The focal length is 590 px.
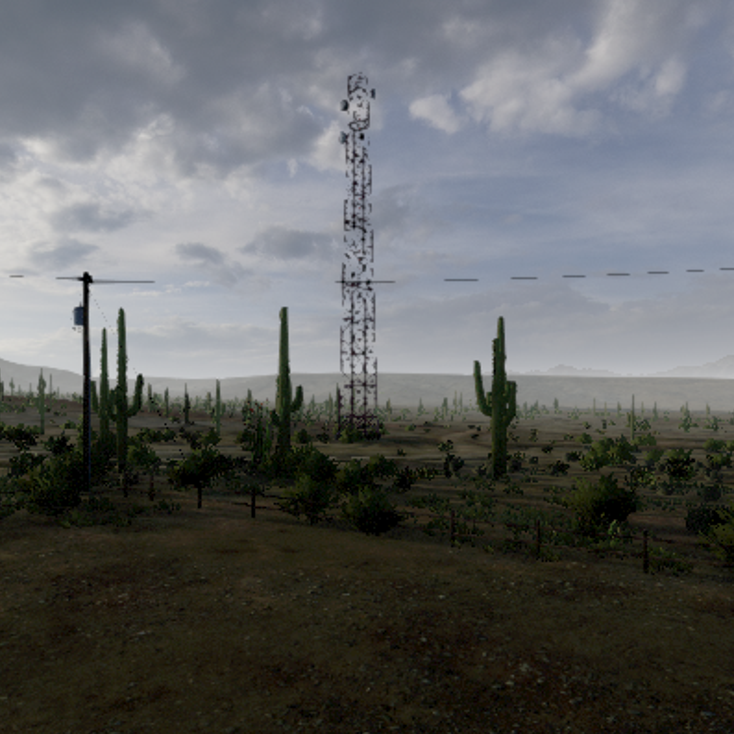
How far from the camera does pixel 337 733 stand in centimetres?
635

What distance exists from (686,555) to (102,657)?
1548 cm

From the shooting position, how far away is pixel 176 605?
34.9ft

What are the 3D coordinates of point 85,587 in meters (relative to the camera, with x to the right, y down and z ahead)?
(-5.93, 4.74, 11.80)

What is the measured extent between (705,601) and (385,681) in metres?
7.87

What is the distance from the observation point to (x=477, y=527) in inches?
741

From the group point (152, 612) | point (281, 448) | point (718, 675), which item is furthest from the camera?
point (281, 448)

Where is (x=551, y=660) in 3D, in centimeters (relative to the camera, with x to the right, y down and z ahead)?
(263, 431, 833)

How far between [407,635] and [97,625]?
527 cm

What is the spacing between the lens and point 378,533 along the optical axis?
59.4 feet

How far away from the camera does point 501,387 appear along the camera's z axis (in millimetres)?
37459

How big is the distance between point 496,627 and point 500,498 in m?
18.6

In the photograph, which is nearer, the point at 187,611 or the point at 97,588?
the point at 187,611

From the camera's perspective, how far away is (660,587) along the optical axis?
42.4 ft

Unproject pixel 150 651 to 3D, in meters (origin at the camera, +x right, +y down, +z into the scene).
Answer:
(-3.28, 4.38, 8.45)

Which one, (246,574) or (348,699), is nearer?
(348,699)

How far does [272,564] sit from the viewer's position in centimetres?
1407

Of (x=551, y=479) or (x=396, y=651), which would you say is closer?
(x=396, y=651)

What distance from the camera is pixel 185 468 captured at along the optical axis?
26.5m

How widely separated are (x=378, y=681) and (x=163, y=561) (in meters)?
8.39

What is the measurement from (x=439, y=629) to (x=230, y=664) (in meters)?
3.54

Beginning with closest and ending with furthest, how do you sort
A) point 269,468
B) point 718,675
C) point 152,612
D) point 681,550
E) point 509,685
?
point 509,685 < point 718,675 < point 152,612 < point 681,550 < point 269,468

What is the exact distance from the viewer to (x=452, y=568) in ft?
46.7
